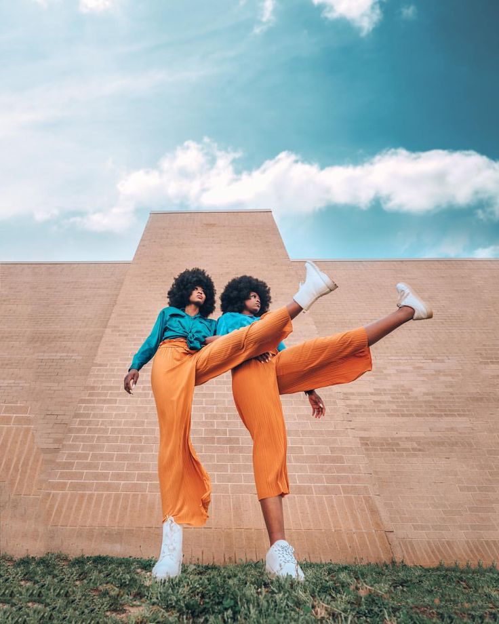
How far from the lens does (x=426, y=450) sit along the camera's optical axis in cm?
509

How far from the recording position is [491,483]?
484 cm

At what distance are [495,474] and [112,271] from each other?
22.3 feet

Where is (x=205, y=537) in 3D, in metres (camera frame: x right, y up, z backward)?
(-0.42, -2.15, -3.83)

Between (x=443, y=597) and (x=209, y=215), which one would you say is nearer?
(x=443, y=597)

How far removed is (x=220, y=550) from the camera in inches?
148

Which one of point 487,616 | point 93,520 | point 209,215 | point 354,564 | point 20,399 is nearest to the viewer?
point 487,616

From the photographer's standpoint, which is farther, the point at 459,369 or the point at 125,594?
the point at 459,369

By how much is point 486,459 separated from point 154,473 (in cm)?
408

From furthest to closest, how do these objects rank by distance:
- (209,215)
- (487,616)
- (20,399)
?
(209,215)
(20,399)
(487,616)

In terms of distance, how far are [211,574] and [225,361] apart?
1.27 m

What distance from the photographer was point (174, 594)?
1.96 metres

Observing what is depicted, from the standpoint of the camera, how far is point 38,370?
5.80m

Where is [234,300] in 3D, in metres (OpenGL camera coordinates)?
(-0.11, 0.08, -2.87)

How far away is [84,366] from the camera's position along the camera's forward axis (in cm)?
591

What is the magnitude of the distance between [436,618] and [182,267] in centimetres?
586

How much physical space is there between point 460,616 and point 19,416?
5040 mm

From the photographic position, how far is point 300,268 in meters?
7.75

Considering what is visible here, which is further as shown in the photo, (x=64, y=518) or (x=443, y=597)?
(x=64, y=518)

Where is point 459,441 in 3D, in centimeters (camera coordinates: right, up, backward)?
(273, -169, -524)

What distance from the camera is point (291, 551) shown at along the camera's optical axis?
2.12m

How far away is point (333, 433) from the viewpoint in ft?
15.3

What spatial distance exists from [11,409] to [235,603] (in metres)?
4.47
